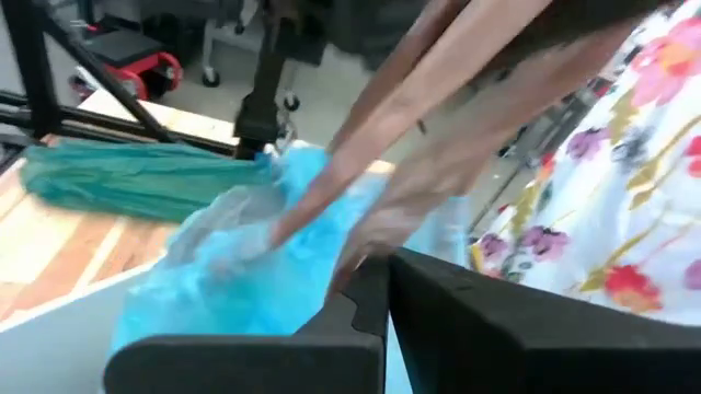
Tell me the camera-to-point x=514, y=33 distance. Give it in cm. approx. 7.4 centimetres
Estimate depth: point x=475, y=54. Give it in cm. approx. 8.0 centimetres
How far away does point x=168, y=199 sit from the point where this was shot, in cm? approx. 59.2 centimetres
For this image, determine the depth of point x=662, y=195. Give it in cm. approx. 104.1 centimetres
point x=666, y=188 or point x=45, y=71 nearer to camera point x=45, y=71
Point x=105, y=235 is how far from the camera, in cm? approx. 54.5 centimetres
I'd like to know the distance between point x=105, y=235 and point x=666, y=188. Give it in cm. approx. 140.6 centimetres
